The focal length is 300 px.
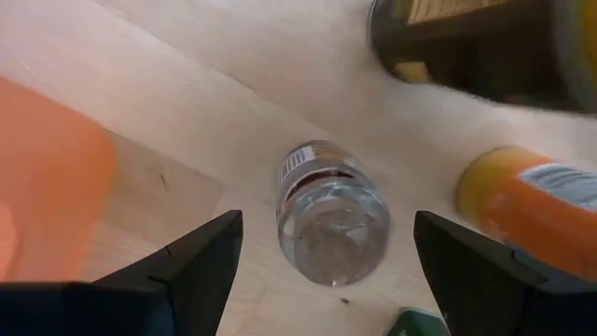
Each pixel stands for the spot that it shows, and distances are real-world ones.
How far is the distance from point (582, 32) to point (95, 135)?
16.0 centimetres

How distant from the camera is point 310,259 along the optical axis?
0.313 ft

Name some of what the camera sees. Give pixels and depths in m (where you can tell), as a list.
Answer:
- small clear-lidded spice jar [332, 229]
- orange jar [532, 210]: 0.116 m
- dark jar [466, 47]: 0.068 m

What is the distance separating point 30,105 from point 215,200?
3.42 inches

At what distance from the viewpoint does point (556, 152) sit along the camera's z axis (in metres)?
0.15

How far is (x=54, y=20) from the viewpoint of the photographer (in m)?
0.12

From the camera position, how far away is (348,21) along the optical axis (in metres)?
0.13

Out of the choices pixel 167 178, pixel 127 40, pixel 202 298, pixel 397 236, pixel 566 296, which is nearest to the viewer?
pixel 566 296

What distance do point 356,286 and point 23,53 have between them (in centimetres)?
19.1

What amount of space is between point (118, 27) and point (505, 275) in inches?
6.00

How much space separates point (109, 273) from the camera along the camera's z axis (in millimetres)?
158

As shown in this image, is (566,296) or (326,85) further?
(326,85)

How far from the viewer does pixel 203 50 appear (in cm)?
12.6

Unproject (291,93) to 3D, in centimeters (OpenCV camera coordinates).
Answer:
(-0.4, -3.4, 13.5)

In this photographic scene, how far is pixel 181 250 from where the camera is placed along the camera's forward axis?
73mm

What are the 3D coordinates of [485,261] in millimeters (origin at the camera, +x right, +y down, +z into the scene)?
(43, 21, 70)

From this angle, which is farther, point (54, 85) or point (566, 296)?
point (54, 85)

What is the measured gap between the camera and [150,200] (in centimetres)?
14.6
